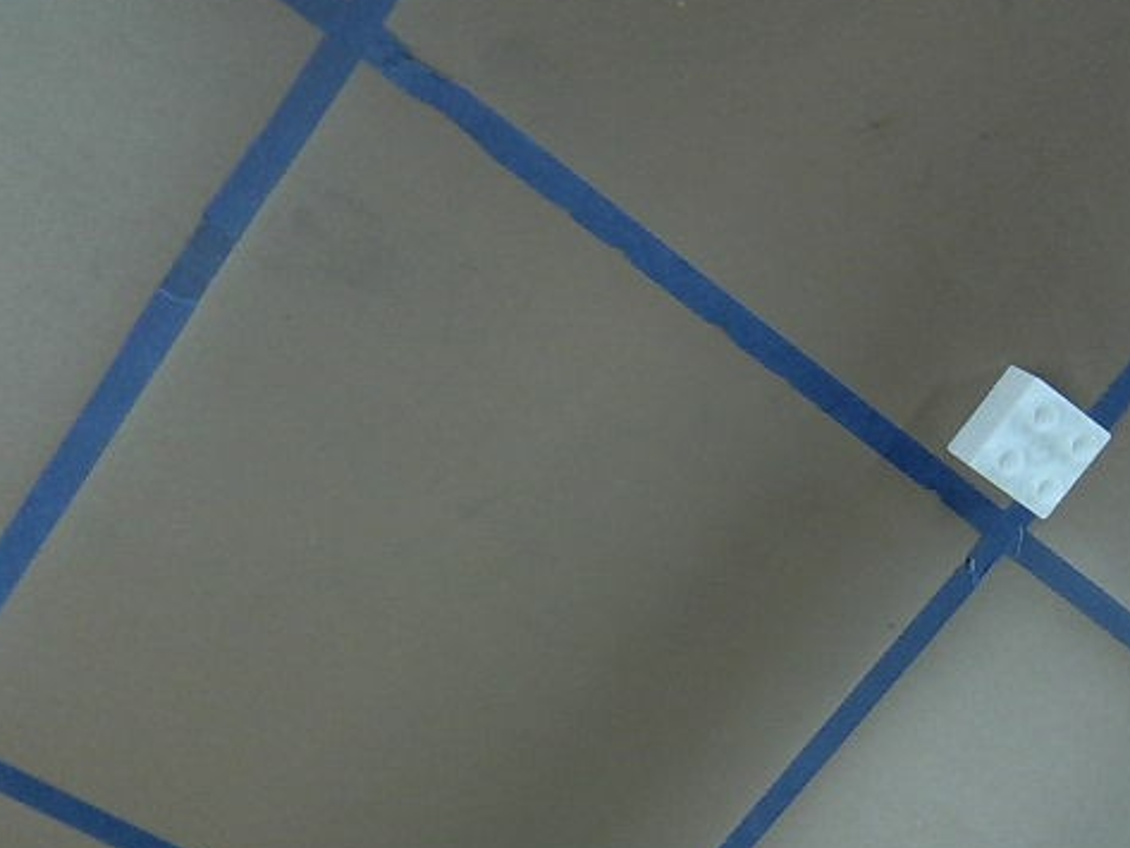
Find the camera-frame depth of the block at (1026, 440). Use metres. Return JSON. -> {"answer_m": 0.324}
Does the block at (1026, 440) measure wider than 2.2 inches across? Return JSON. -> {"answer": false}
